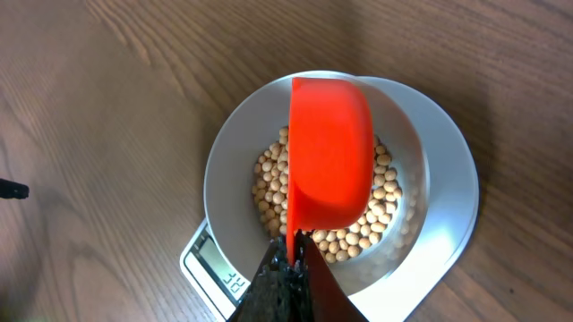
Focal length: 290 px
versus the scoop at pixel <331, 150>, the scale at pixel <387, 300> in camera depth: farther
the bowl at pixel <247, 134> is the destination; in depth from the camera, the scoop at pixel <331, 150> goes farther
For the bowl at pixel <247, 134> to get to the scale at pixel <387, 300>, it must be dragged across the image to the right.
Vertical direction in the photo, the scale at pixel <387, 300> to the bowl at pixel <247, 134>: up.
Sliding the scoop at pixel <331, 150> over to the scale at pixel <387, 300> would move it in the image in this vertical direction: down.
